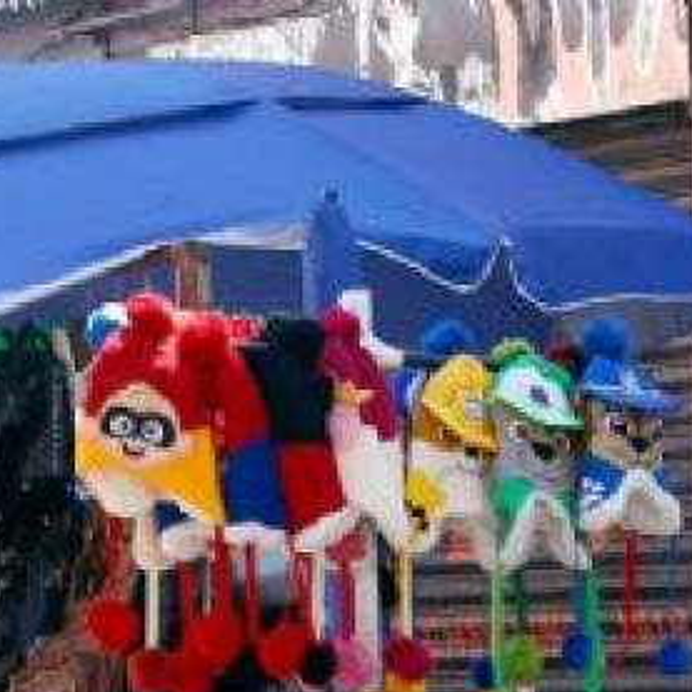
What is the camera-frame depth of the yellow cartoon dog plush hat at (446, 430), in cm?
714.1
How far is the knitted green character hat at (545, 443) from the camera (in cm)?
713.7
